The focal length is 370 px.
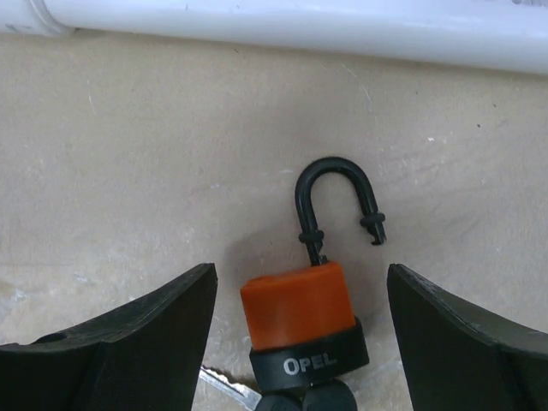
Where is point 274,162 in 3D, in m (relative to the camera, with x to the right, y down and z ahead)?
(0.000, -0.018, 0.159)

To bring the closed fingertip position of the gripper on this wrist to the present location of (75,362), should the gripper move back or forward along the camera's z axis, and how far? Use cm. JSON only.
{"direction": "back", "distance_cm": 8.6}

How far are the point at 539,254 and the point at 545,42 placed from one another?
0.085 metres

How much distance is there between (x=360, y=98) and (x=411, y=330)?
0.305ft

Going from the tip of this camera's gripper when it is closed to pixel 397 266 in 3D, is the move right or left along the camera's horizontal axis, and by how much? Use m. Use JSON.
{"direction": "right", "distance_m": 0.037}

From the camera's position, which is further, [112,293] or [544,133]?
[112,293]

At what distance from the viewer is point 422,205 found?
0.153 metres

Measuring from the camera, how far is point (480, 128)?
148mm

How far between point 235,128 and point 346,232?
0.064 metres

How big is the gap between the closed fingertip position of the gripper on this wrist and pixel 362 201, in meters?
0.040

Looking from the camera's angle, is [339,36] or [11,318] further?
[11,318]

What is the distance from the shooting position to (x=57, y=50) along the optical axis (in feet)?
0.541

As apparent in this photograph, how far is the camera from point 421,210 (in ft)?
0.504

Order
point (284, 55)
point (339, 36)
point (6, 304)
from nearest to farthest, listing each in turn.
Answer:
point (339, 36) < point (284, 55) < point (6, 304)

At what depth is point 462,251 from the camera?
153mm

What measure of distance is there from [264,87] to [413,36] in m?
0.062

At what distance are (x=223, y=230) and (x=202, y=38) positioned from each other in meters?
0.077

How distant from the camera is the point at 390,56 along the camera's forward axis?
13.7 centimetres

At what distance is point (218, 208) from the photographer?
0.163 meters

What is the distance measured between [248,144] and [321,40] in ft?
0.165

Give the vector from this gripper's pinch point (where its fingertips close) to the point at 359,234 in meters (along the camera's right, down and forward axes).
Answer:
(0.025, -0.016, 0.010)

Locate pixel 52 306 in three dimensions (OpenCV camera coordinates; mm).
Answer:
(-100, 46, 175)

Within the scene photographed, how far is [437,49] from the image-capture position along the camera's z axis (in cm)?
13.1

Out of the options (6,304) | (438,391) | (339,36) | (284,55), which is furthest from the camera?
(6,304)

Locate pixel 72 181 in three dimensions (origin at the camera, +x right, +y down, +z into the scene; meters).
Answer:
(-0.087, -0.010, 0.169)

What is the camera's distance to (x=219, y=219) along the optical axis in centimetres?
16.4
